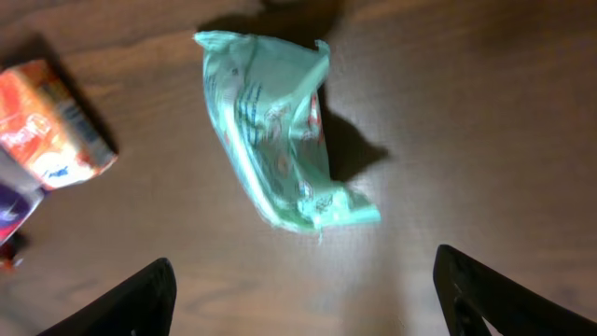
### In the wrist camera image, does the gripper need to move up or down to point straight at the orange packet at pixel (x=50, y=139)?
Up, toward the orange packet at pixel (x=50, y=139).

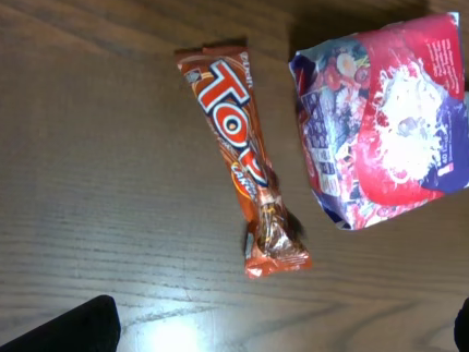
### In the wrist camera image, does the gripper need to move up or down to point straight at the orange packet at pixel (x=214, y=67)?
Up, toward the orange packet at pixel (x=214, y=67).

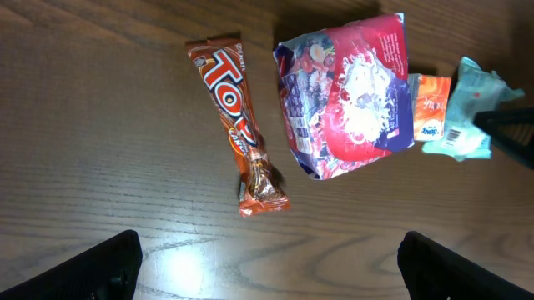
### In the wrist camera image, does the gripper need to move up or down to point straight at the orange packet at pixel (x=215, y=54)?
Up, toward the orange packet at pixel (x=215, y=54).

